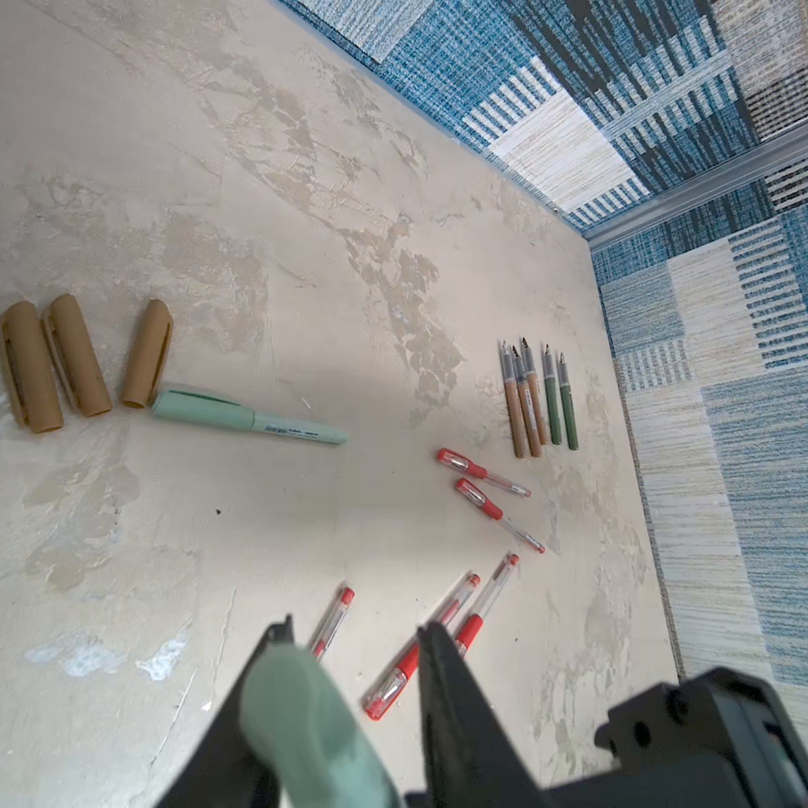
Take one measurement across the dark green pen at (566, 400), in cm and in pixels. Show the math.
Physical size ≈ 12.4 cm
Edges: (560, 354), (573, 450)
Size in the image = √((573 − 560)² + (450 − 354)²) = 97 px
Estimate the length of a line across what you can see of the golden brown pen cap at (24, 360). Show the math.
Physical size ≈ 5.7 cm
Edges: (12, 306), (40, 432)
Size in the image = √((40 − 12)² + (432 − 306)²) = 129 px
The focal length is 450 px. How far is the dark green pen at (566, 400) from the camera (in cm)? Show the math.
Distance from the camera = focal length × physical size / size in the image = 450 × 12.4 / 97 = 57.5 cm
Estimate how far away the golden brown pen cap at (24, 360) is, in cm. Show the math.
Distance from the camera = focal length × physical size / size in the image = 450 × 5.7 / 129 = 19.9 cm
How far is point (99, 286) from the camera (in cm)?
24.8
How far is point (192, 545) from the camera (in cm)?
25.1
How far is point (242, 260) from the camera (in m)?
0.313
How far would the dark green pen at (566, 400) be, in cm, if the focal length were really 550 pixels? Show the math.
Distance from the camera = focal length × physical size / size in the image = 550 × 12.4 / 97 = 70.3 cm
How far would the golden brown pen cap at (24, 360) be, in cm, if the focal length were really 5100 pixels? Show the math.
Distance from the camera = focal length × physical size / size in the image = 5100 × 5.7 / 129 = 225.3 cm
